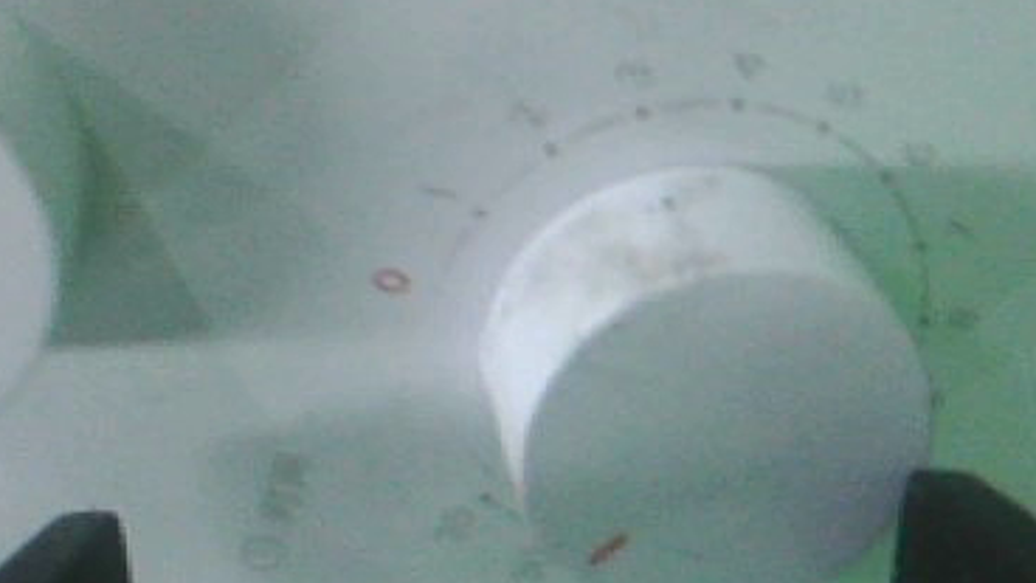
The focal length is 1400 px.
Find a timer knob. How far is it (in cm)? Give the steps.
Pixel: (705, 392)
Opposite edges: (561, 212), (827, 576)
Size in the image = sqrt((827 - 561)**2 + (576 - 212)**2) = 451 px
True size ~ 3.9 cm
Distance from the camera = focal length * true size / size in the image = 1400 * 3.9 / 451 = 12.1 cm
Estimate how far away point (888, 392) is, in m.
0.114
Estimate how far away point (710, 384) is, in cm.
11.2
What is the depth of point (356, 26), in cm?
11.2
